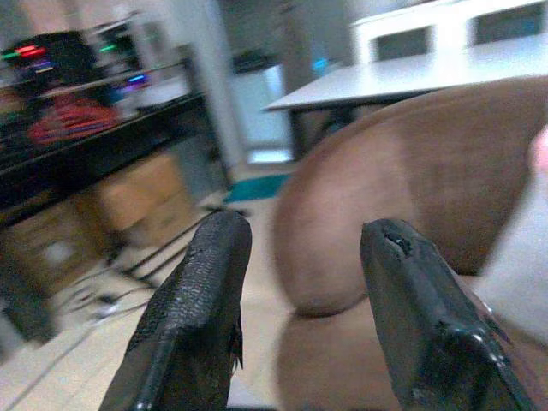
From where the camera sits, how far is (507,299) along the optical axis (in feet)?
1.895

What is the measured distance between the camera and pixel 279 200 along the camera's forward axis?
0.745 metres

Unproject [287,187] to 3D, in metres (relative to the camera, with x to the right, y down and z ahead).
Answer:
(0.016, -0.034, 0.755)

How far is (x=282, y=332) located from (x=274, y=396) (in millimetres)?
135

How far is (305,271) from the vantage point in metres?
0.698

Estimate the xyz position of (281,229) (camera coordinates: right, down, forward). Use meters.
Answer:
(0.003, 0.053, 0.710)

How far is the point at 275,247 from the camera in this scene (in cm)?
71.3

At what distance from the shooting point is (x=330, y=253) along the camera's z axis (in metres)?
0.710

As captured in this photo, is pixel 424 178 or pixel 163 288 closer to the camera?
pixel 163 288

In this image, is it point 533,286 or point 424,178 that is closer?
point 533,286

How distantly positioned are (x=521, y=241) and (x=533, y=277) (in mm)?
58

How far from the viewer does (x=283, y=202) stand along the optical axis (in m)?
0.734

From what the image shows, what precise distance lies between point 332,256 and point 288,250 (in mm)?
92

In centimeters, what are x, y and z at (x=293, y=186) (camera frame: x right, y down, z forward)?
(2.9, -3.7, 74.8)

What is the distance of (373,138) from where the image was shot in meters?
0.778

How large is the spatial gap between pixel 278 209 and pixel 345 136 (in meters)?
0.236

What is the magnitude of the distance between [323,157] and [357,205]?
0.128 m

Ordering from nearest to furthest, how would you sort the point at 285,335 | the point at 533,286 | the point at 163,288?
the point at 163,288 → the point at 533,286 → the point at 285,335

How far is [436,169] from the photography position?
0.736 meters

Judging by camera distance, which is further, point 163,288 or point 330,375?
point 330,375

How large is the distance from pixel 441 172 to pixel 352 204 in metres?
0.197

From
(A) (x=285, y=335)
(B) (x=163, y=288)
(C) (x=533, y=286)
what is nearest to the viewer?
(B) (x=163, y=288)

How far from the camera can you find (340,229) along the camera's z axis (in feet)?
2.360
